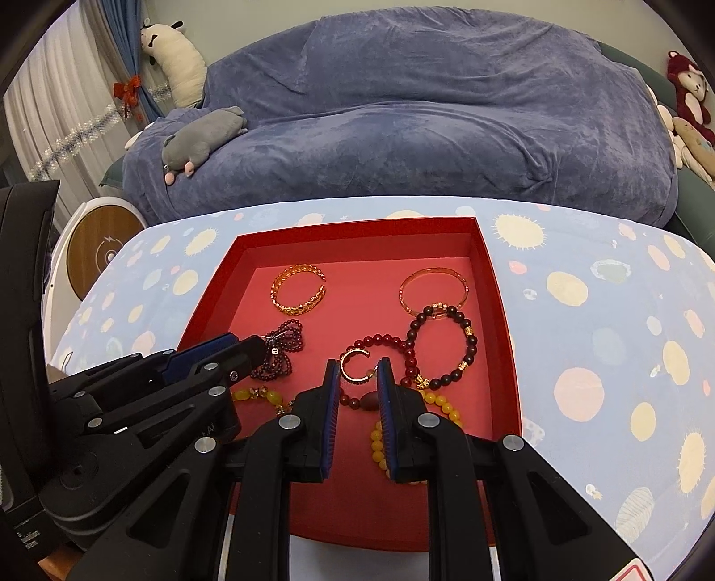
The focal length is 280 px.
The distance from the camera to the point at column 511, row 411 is 126 mm.
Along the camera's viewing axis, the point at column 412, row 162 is 666 mm out.
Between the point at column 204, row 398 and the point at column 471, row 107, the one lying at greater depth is the point at column 471, row 107.
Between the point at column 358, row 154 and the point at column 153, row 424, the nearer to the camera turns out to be the point at column 153, row 424.
